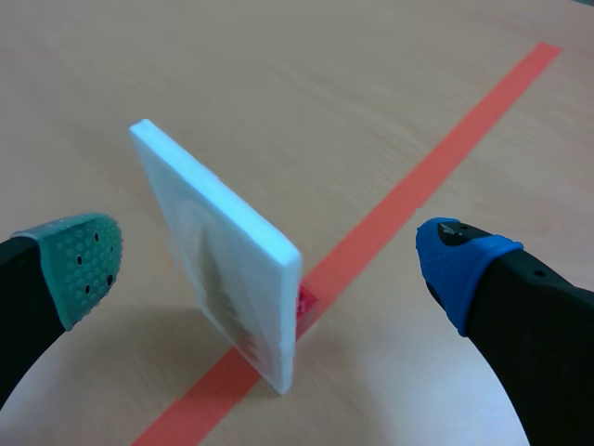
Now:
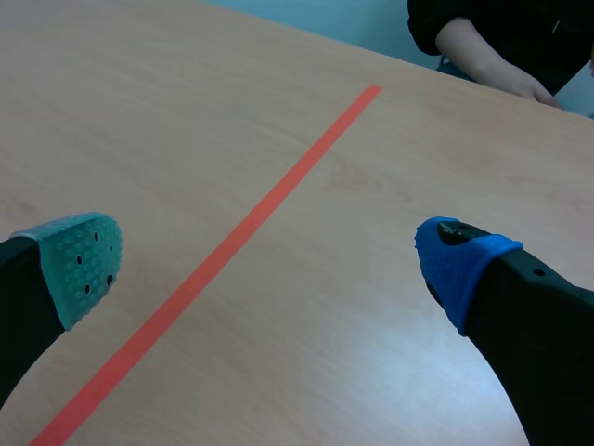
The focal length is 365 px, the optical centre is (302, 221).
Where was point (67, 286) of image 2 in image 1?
on the gripper
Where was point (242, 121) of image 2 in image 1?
[313, 87]
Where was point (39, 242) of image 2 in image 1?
on the gripper
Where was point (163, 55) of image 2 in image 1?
out of view
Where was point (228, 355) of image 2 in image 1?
out of view
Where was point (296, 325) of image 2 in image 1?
out of view
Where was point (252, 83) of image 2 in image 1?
[337, 26]
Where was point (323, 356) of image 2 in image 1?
out of view
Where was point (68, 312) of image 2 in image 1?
on the gripper
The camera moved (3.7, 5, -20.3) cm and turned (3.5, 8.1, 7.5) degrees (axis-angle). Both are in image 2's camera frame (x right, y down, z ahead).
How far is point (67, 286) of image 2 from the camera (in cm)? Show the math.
Same point in image 1: it moves with the camera, so can't triangulate
Estimated depth ~ 8.8 cm
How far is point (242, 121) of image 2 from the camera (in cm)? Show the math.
Same point in image 1: (313, 87)
Lens distortion: small
Without the rotation = (313, 87) rotated by (-3.5, -8.1, -7.5) degrees = (246, 114)
Shift in y = 114 - 121 = -7 px, too small to triangulate
Estimated depth ~ 48.8 cm
